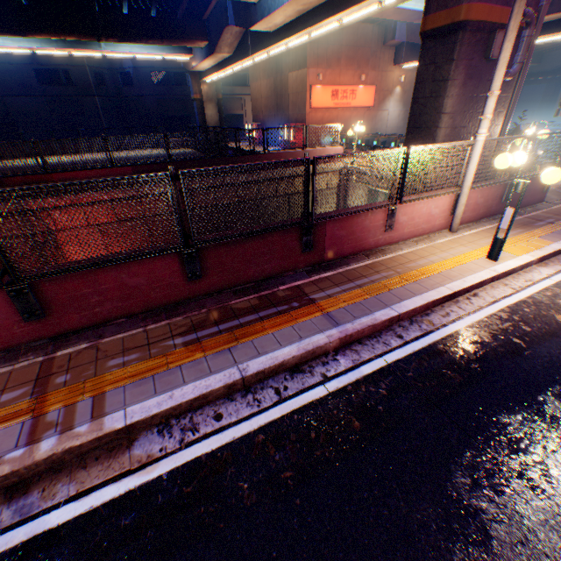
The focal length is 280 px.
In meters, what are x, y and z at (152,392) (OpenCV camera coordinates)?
(-1.58, 1.38, 3.47)

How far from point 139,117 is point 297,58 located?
88.7ft

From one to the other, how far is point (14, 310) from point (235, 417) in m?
3.50

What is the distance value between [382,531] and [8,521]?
11.0 feet

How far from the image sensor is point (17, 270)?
143 inches

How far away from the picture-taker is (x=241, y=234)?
4863 mm

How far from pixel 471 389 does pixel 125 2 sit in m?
25.9

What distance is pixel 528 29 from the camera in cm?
759

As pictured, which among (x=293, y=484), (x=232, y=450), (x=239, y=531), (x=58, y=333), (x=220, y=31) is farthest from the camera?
(x=220, y=31)

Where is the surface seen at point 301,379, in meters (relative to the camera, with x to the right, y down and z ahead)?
(0.28, 1.34, 3.81)

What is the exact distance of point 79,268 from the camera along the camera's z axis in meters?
3.96

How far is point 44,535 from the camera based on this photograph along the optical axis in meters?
2.46

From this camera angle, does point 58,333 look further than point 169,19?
No

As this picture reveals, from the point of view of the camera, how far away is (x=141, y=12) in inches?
745

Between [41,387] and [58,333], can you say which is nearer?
[41,387]

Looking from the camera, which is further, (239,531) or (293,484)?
(293,484)

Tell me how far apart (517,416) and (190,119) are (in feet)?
168

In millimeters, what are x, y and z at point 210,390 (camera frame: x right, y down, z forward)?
(-862, 1361, 3471)

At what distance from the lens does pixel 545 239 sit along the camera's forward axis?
7.07m

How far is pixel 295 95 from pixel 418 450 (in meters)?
27.5

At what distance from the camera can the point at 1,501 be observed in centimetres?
268

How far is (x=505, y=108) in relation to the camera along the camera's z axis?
29.4ft

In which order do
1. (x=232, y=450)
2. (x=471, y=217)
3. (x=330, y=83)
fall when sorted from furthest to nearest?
(x=330, y=83)
(x=471, y=217)
(x=232, y=450)
